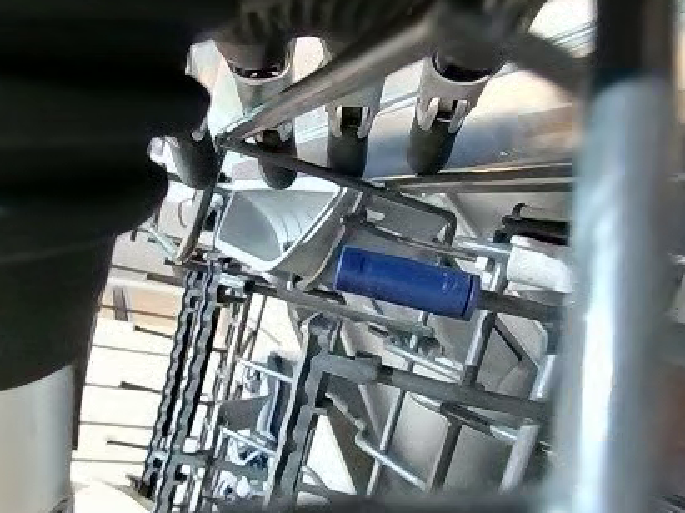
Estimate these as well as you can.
Seen from the camera, point (149, 210) lies at a depth of 63 mm.
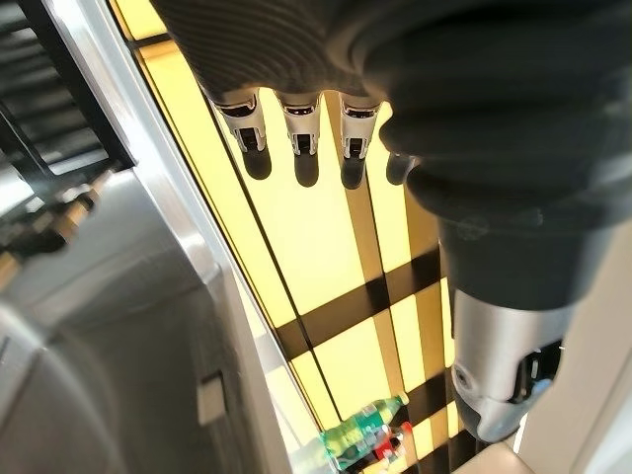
Seen from the camera, point (536, 48) lies at a depth of 40 mm.
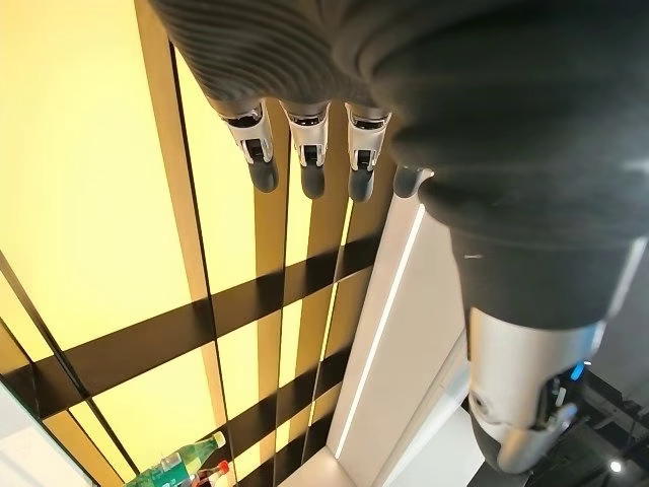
Seen from the camera, point (584, 381) lies at a depth of 72 mm.
